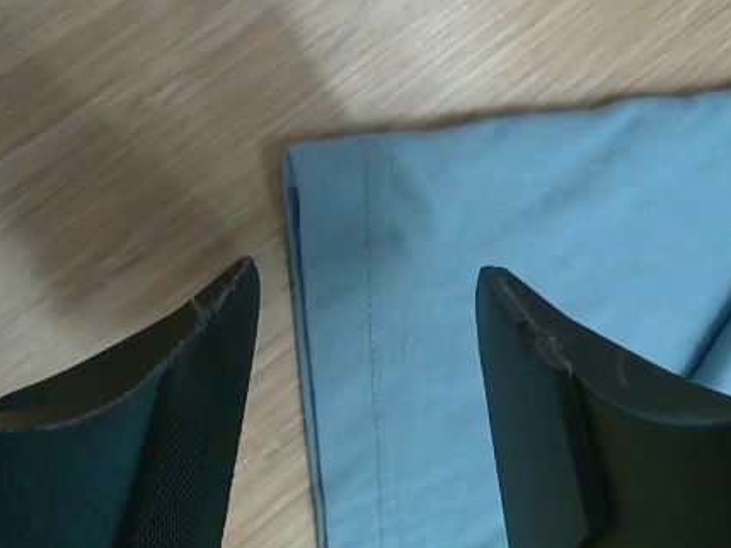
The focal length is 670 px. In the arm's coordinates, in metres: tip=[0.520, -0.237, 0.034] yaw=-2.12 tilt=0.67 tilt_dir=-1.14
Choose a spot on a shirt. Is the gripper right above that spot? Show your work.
Shirt: pixel (607, 223)
Spot straight below the gripper: (349, 250)
Error right in the image ~ 0.079 m
Error up in the image ~ -0.006 m (as if seen from straight overhead; perspective puts the point's pixel above the landing spot)
Image right, in the arm's axes = (cos(yaw), sin(yaw)) = (cos(-2.12), sin(-2.12)) = (-0.522, -0.853)
Image up, in the arm's axes = (-sin(yaw), cos(yaw)) = (0.853, -0.522)
Move = error right * image right + error up * image up = 0.079 * (-0.522, -0.853) + (-0.006) * (0.853, -0.522) = (-0.046, -0.064) m
Target = tip + move = (0.520, -0.237) + (-0.046, -0.064) = (0.474, -0.301) m
Distance to move = sqrt((-0.046)**2 + (-0.064)**2) = 0.079 m
Lined up (within 0.02 m)? 0.079 >= 0.02, so no
